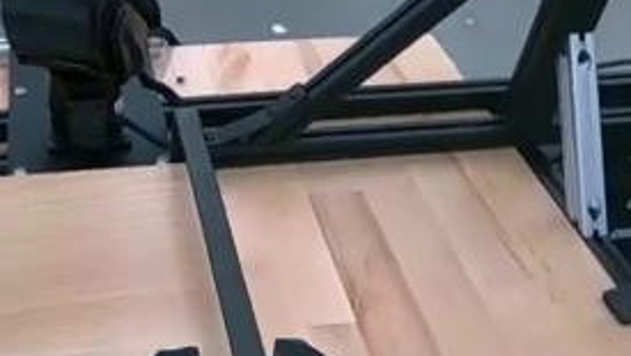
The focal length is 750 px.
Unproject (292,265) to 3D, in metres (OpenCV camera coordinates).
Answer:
(-0.018, 0.062, 0.529)

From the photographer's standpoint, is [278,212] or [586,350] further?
[278,212]

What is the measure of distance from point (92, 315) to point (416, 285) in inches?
11.54

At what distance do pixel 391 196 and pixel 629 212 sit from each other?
28.1cm

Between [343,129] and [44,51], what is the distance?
255 mm

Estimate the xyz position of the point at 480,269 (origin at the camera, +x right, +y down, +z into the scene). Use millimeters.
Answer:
(114, 67, 556)

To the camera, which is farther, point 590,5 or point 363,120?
point 363,120

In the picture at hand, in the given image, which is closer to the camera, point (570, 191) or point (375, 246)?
point (375, 246)

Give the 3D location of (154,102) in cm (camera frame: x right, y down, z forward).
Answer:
(-13.0, -6.1, 59.2)

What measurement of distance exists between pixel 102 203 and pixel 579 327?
13.65 inches

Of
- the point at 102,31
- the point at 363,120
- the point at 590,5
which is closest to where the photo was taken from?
the point at 102,31

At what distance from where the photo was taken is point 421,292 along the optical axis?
53.0cm

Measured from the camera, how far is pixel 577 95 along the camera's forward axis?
0.615 m

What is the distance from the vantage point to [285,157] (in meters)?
0.610

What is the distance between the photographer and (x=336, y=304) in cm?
50.9

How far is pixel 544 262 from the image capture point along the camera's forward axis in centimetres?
57.4

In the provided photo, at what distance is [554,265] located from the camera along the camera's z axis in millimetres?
573

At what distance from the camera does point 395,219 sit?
1.915 feet

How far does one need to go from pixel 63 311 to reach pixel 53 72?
286 millimetres

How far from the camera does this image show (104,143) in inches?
21.71

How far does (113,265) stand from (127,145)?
266 millimetres

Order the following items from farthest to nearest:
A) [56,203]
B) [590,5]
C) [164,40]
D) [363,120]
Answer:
[164,40] > [363,120] > [590,5] > [56,203]

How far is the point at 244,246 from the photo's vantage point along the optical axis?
0.536 metres
